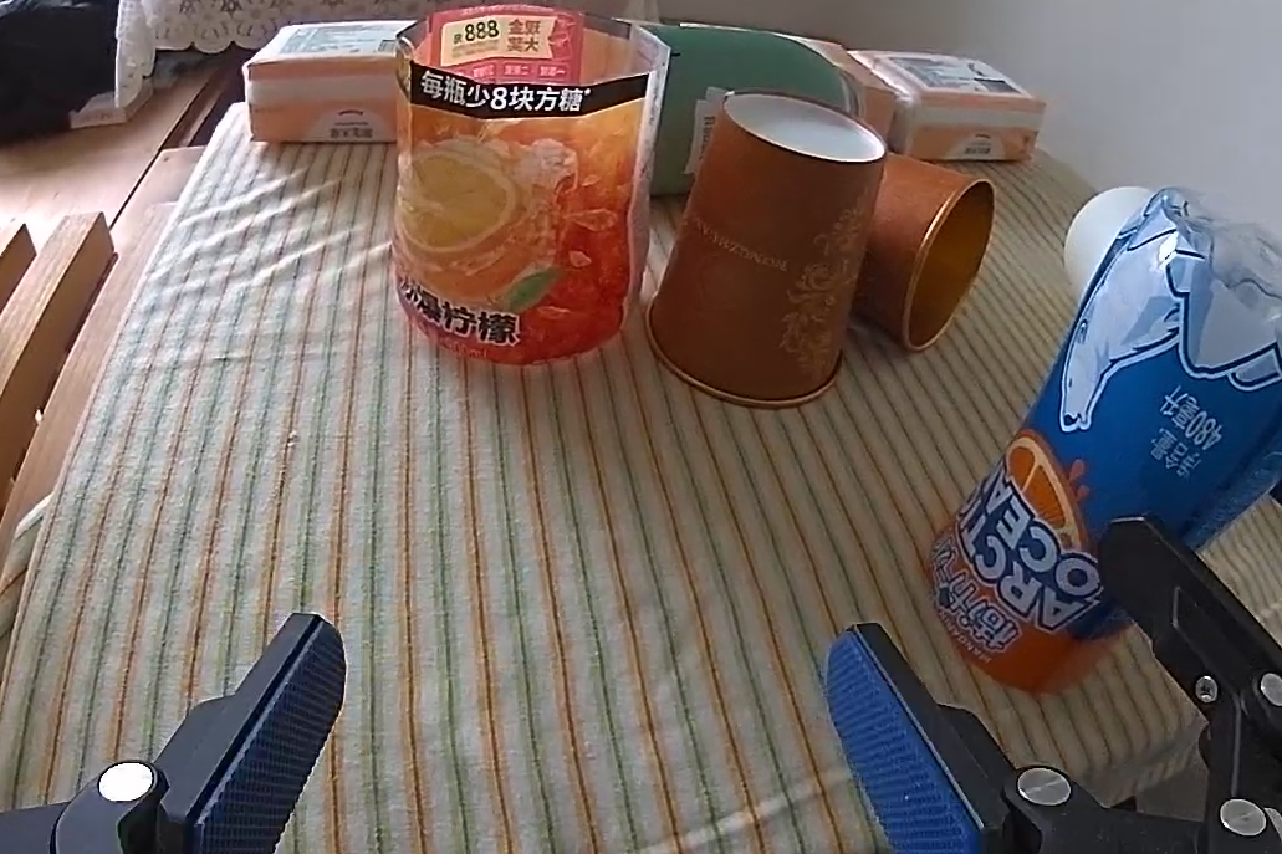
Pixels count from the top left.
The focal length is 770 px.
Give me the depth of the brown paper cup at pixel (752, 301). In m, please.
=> 0.223 metres.
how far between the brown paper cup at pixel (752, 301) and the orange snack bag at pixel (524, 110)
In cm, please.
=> 8.9 centimetres.
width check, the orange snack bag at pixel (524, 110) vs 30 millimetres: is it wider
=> Yes.
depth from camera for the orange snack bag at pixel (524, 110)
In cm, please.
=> 18.0 centimetres.
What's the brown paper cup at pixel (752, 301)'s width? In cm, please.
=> 5.7 centimetres.
